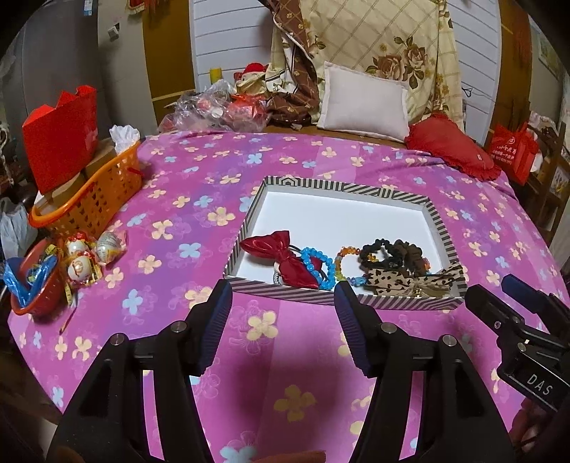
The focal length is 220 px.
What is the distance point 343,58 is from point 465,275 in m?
1.016

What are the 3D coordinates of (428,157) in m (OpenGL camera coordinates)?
(0.456, 0.234, -0.544)

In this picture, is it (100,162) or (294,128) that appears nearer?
(100,162)

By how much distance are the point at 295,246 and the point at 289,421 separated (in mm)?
233

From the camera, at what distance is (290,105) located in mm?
783

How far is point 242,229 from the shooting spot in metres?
0.303

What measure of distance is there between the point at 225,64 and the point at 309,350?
126.3 cm

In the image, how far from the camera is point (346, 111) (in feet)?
2.568

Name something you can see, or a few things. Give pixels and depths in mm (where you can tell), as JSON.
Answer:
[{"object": "white pillow", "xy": [363, 102], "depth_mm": 768}, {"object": "pink floral sheet", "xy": [200, 199], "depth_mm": 420}, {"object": "striped shallow box", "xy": [246, 228], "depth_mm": 319}, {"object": "red bowl", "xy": [34, 301]}, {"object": "orange basket", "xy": [96, 199], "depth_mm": 327}, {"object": "red cushion", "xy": [451, 150], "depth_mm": 582}]

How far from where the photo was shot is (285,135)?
26.69 inches

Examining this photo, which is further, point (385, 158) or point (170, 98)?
point (170, 98)

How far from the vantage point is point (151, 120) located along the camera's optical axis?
3.674 feet

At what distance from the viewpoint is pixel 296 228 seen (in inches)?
13.91

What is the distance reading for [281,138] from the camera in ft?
2.149

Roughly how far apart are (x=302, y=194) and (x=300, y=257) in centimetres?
17.3

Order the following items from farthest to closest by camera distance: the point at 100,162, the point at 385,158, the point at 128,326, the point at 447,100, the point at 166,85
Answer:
the point at 166,85 > the point at 447,100 > the point at 385,158 > the point at 100,162 > the point at 128,326

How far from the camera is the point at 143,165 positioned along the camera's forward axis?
0.529m

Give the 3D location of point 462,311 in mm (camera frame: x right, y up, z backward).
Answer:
(268, -116, -227)
